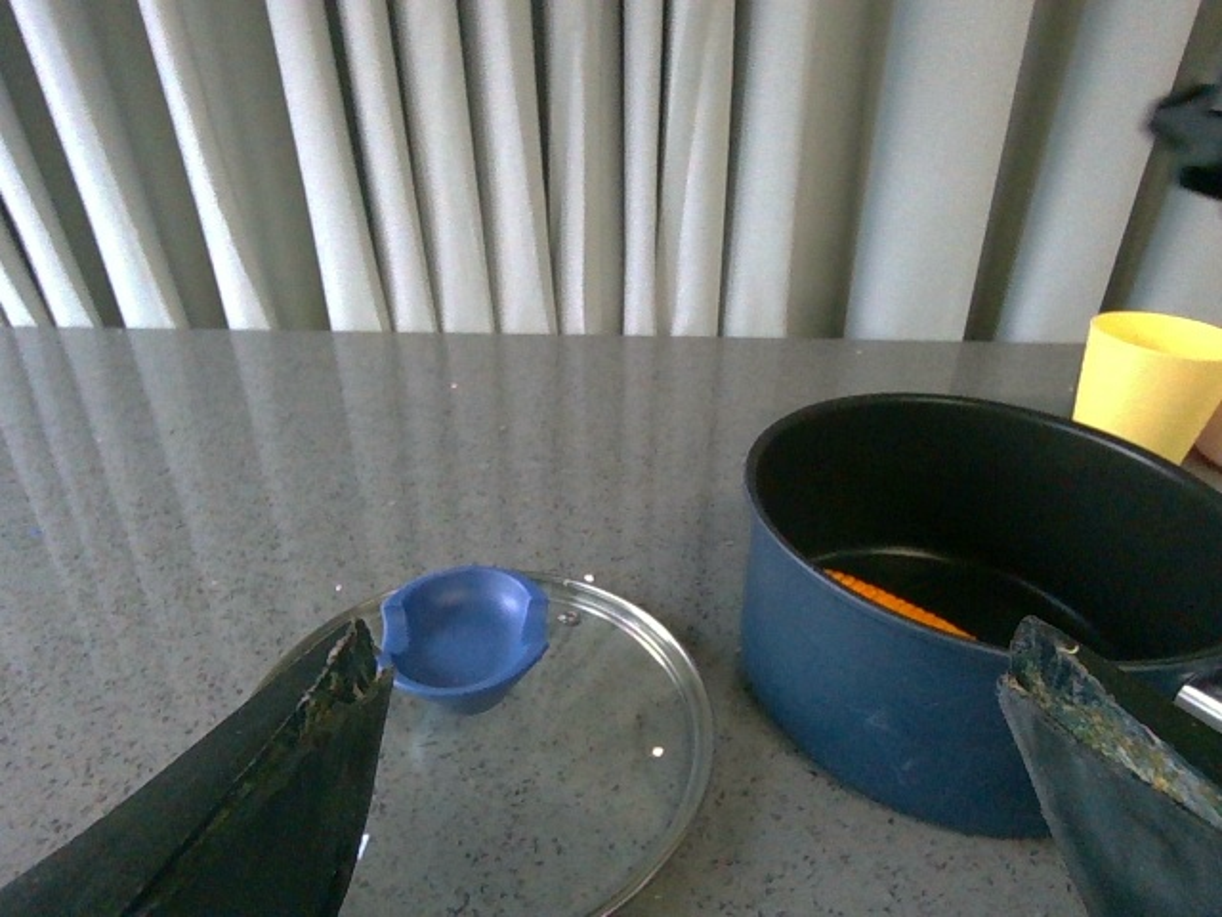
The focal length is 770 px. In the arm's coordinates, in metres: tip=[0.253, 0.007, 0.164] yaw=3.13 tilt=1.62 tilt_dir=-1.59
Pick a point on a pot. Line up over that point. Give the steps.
Pot: pixel (919, 669)
Spot straight below the gripper: below the image
Offset right in the image ≈ 0.079 m
Offset up in the image ≈ 0.080 m
Image right, in the arm's axes = (cos(yaw), sin(yaw)) = (cos(3.13), sin(3.13)) = (-1.000, 0.012)
Image up, in the arm's axes = (-sin(yaw), cos(yaw)) = (-0.012, -1.000)
Move = offset right × image right + offset up × image up = 0.079 × (-1.000, 0.012) + 0.080 × (-0.012, -1.000) = (-0.080, -0.079) m
Target = tip + move = (0.253, 0.007) + (-0.080, -0.079) = (0.173, -0.072) m
Distance to move = √((-0.080)² + (-0.079)²) = 0.112 m
Lined up before moving (within 0.02 m)? 0.112 ≥ 0.02, so no
